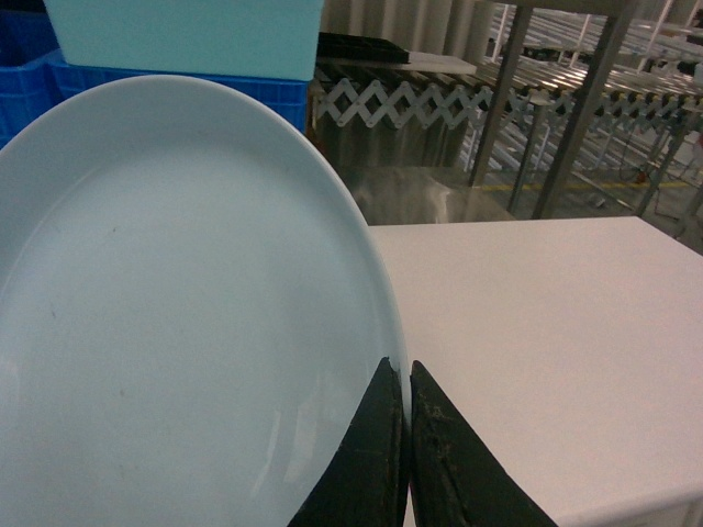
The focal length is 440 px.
Q: Work out how far the spot at <183, 469> is from the camera's viewpoint. Measure in inches. Roughly is fine. Return JSON.
A: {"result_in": 5}
Q: Range to the blue tray seen at <283, 99>, in inches? Roughly is fine. Return JSON.
A: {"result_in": 23}
Q: Which is nearer to us in this shot, the spot at <497, 124> or the spot at <240, 328>? Return JSON.
A: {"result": "spot at <240, 328>"}
Q: how far away is the spot at <422, 506> from the camera in this shot
Measure in inches. Roughly is fine. Return JSON.
A: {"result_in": 3}
